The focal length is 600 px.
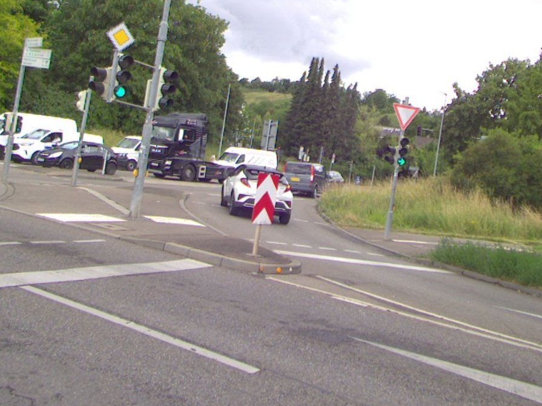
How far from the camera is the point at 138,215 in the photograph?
12.7 meters

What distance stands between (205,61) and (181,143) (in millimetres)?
30786

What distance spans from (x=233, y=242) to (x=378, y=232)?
10.3 m

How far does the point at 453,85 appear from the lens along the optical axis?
4372cm

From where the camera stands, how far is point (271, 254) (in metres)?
9.71

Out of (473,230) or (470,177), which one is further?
(470,177)

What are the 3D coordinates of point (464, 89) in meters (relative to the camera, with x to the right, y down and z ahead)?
(14.61, -8.21, 44.05)

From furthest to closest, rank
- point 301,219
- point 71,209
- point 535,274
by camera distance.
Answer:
point 301,219
point 71,209
point 535,274

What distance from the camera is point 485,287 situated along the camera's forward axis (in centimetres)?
1127

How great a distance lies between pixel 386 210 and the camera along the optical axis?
2424 centimetres

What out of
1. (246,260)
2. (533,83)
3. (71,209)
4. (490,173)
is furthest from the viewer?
(533,83)

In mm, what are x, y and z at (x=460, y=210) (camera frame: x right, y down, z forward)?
(7376, 292, 22899)

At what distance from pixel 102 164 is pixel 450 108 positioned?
2705 cm

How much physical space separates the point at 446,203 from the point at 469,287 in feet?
45.8

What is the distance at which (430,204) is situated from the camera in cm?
2426

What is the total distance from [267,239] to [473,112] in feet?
111

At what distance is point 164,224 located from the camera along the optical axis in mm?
12513

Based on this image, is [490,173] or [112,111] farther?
[112,111]

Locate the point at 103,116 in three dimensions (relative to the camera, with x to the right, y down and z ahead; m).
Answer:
(-15.06, -7.58, 54.63)

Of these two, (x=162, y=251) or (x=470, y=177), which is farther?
(x=470, y=177)

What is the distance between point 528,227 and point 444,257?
10959mm

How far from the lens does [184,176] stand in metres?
33.6

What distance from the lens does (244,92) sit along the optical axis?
2864 inches
